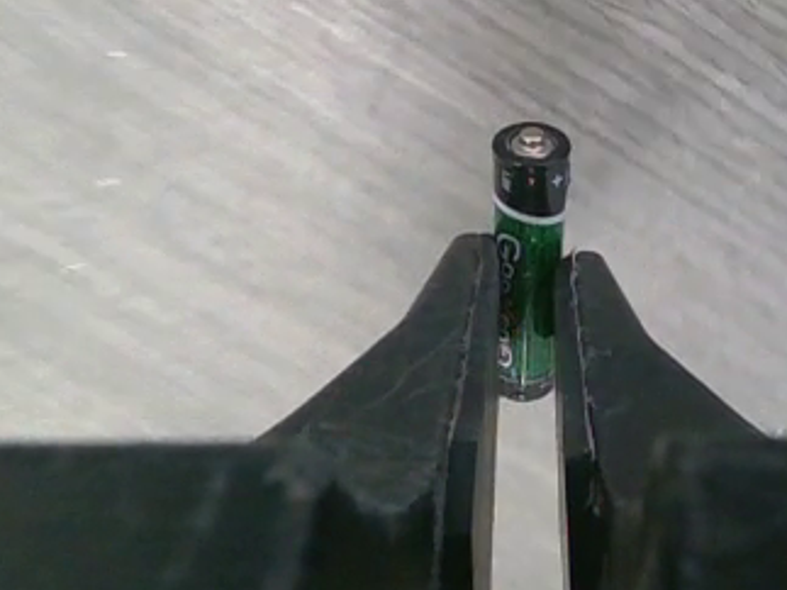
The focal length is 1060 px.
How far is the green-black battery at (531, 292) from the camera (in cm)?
14.6
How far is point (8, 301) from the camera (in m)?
0.192
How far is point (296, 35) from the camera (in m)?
0.175
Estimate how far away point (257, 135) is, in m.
0.181
